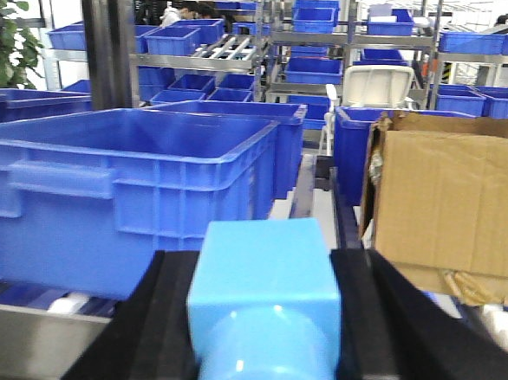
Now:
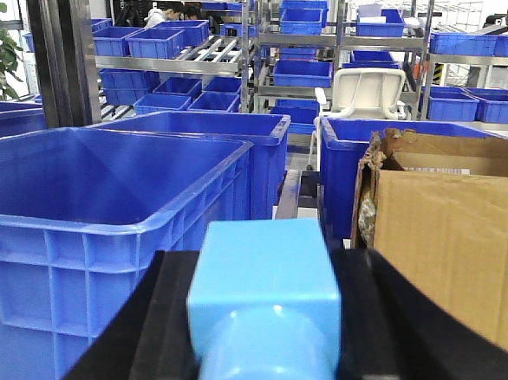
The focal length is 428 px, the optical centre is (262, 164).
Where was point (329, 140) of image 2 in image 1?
[344, 121]
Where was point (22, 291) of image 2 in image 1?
[130, 208]
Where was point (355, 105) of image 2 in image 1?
[365, 100]
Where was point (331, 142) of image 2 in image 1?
[345, 122]
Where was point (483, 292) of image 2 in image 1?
[463, 221]
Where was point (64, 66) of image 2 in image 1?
[113, 57]
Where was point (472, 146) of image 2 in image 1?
[465, 124]
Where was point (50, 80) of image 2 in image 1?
[97, 72]
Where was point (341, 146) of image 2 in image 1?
[354, 125]
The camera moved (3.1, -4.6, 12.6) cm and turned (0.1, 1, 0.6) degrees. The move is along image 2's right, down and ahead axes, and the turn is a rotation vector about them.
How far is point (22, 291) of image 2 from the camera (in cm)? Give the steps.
Same point in image 1: (130, 208)
Lens distortion: small
With the camera's turn undone = (130, 208) rotated by (-0.1, -1, -0.6) degrees = (122, 210)
Parallax in x = 122 - 22 = 100 px
Pixels from centre = 122 - 262 = -140 px
Depth = (focal length × move right - pixels from centre × move ahead) / parallax = (428 × 3.1 - (-140) × 12.6) / 100 = (1326.8 - (-1764)) / 100 = 3090.8 / 100 = 30.9 cm
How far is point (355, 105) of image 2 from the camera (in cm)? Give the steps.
Same point in image 1: (365, 100)
Lens distortion: small
With the camera's turn undone = (365, 100) rotated by (-0.1, -1, -0.6) degrees = (356, 100)
Parallax in y = 100 - 105 = -5 px, too small to triangulate
Estimated depth ≈ 224.1 cm
